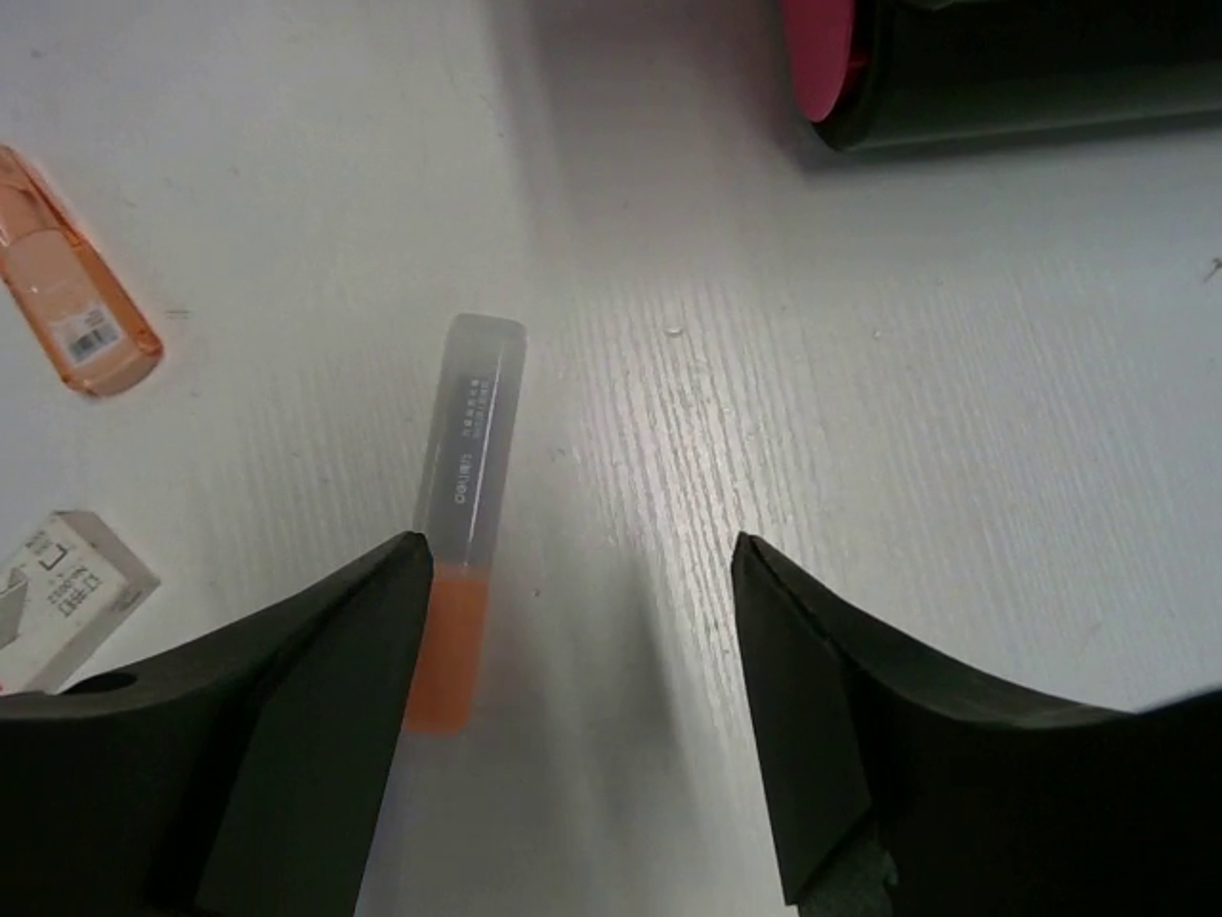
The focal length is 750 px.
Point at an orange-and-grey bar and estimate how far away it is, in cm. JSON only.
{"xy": [463, 501], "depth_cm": 20.7}
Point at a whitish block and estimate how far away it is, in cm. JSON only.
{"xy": [67, 591], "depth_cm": 20.1}
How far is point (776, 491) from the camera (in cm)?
22.6
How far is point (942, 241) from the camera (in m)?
0.237
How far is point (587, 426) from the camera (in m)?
0.227
